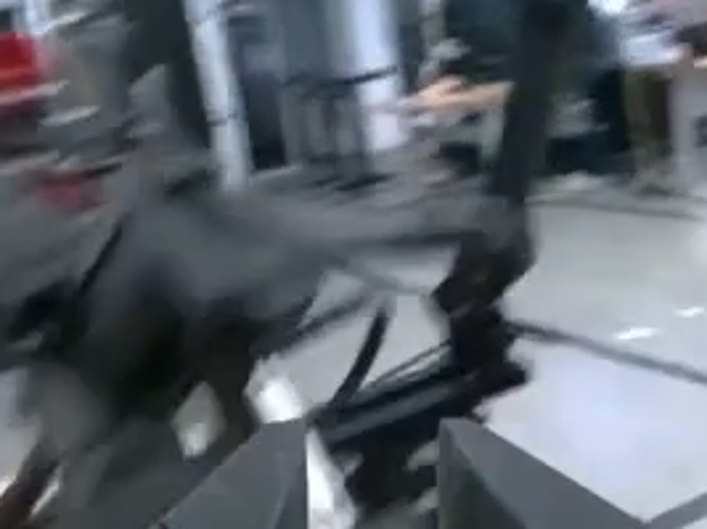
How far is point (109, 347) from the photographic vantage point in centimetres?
28.7

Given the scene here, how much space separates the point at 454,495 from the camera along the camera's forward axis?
0.096 meters

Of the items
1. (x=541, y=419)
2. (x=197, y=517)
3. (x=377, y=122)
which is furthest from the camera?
(x=377, y=122)

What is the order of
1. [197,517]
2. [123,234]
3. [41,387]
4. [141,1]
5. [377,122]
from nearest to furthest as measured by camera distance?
[197,517] → [123,234] → [41,387] → [141,1] → [377,122]

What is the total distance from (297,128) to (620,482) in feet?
10.766

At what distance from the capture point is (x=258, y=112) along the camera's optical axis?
4964 mm

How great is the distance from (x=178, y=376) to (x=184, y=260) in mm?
44

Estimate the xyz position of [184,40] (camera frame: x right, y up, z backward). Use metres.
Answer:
(-0.126, 0.164, -0.633)

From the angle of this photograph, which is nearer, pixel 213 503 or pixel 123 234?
pixel 213 503

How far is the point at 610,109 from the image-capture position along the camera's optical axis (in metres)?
5.224

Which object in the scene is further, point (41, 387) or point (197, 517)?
point (41, 387)

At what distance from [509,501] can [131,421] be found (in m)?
0.233

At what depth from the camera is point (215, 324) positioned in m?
0.275

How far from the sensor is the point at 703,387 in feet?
8.796

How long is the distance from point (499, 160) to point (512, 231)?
66 millimetres

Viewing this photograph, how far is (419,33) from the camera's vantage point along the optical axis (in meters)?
5.094

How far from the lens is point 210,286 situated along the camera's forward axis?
0.894ft

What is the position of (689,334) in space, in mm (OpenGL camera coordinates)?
(1184, -253, -3105)

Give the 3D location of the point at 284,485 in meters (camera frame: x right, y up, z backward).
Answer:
(-0.007, -0.022, -0.083)

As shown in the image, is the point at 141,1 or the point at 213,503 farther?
the point at 141,1

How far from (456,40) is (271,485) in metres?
5.275

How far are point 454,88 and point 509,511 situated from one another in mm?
5140

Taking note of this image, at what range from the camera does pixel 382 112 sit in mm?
5112
